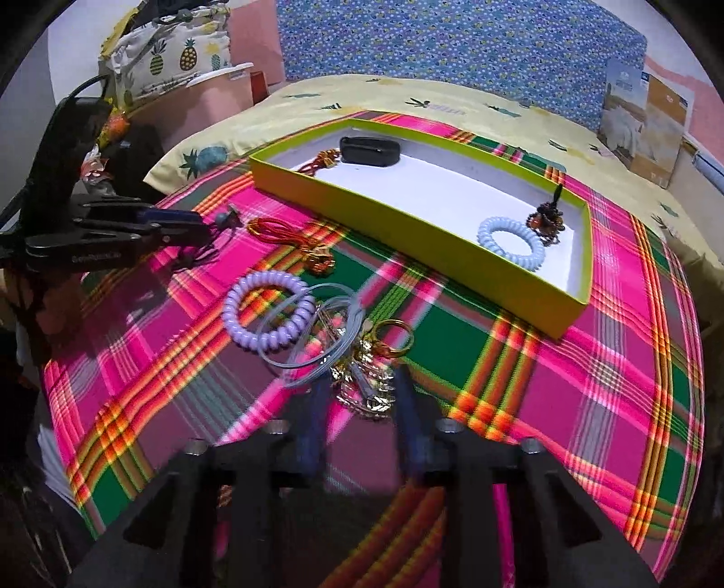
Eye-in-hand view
proximity winner the spot at (380, 341) vs the spot at (287, 526)	the spot at (287, 526)
range to the spot at (483, 275)	141mm
distance from camera to the spot at (377, 463)	103mm
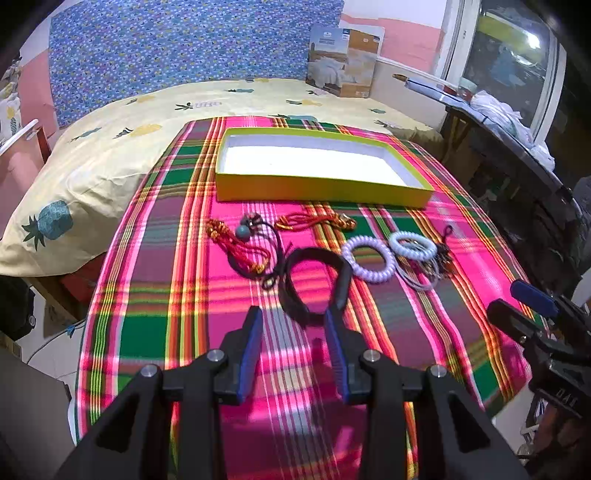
proximity winner the spot at (299, 285) vs the spot at (328, 239)	the spot at (299, 285)
range to the spot at (273, 180)	216mm
distance from camera to the spot at (357, 129)	470mm
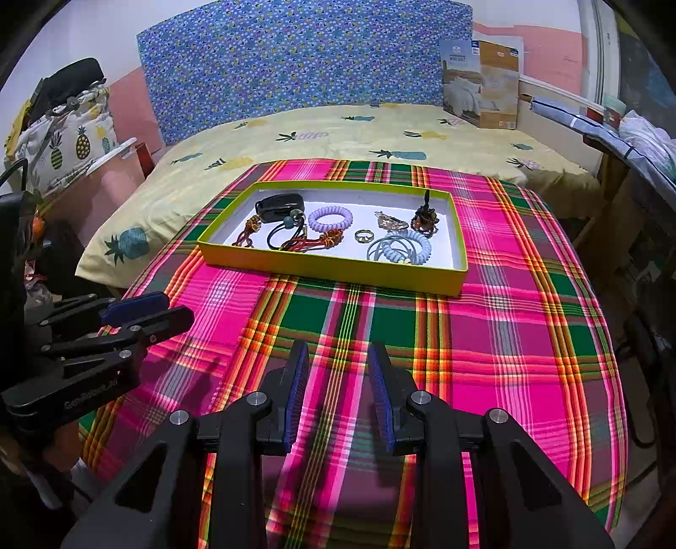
proximity winner the spot at (229, 388) vs the spot at (213, 124)	the spot at (229, 388)
range to the spot at (355, 89)	1167mm
distance from camera to the spot at (213, 272)	271mm
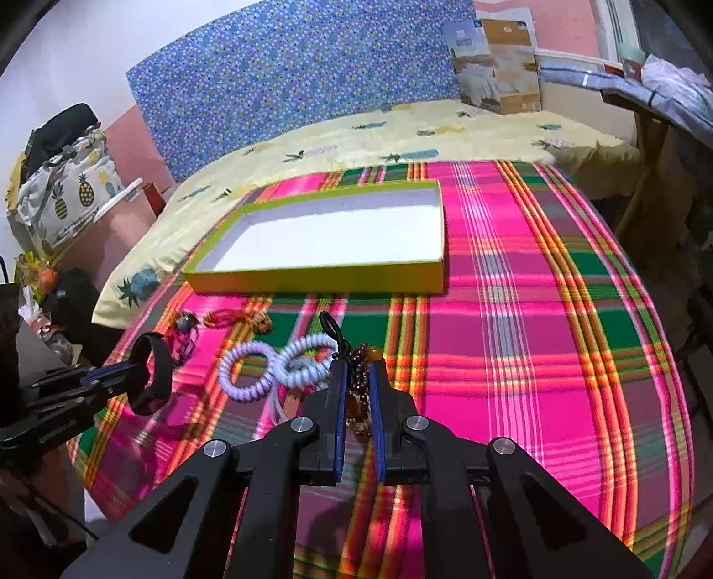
proximity winner the spot at (190, 106) vs the spot at (395, 212)	the spot at (395, 212)
range to the spot at (323, 169)	731mm
distance from camera to the spot at (477, 96)	1130mm
